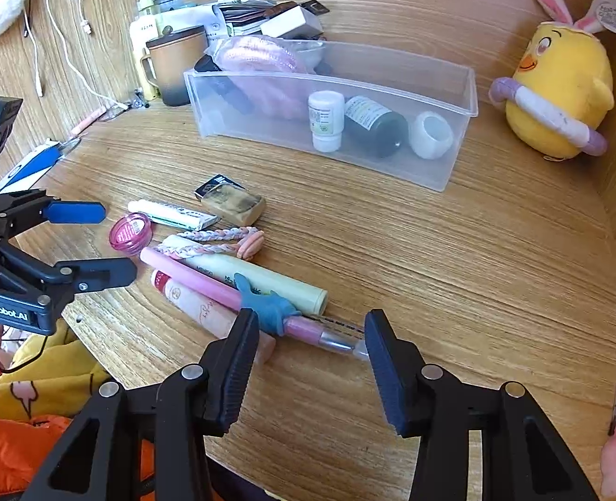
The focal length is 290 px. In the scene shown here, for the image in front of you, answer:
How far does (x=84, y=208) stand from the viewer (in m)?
0.191

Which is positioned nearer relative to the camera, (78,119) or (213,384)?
(213,384)

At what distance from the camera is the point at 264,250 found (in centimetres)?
17.8

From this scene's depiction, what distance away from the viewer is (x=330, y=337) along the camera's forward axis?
0.406 ft

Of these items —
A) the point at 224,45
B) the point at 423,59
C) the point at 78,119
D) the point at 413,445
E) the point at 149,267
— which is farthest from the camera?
the point at 78,119

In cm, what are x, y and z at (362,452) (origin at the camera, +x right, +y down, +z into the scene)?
(2.4, 8.8, 10.2)

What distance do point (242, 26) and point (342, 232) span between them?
1.197 ft

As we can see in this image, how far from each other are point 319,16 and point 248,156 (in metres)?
0.321

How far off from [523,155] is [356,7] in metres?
0.324

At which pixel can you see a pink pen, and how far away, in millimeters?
(234, 299), 134 millimeters

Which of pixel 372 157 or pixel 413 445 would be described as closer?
pixel 413 445

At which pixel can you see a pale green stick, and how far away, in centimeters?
[263,278], 14.3 centimeters

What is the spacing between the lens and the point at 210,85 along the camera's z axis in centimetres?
22.6

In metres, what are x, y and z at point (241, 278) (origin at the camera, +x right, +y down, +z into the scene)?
(-0.034, 0.014, 0.143)

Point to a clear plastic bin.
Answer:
(450, 161)

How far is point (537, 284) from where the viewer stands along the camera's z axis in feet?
0.484

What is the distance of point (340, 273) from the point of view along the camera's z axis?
6.47 inches

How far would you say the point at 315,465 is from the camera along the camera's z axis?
99 mm

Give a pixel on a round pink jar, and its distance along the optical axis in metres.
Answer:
(130, 233), 0.179 metres

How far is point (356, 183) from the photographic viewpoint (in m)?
0.217

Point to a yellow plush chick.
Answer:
(557, 86)

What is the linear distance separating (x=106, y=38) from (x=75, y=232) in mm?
429
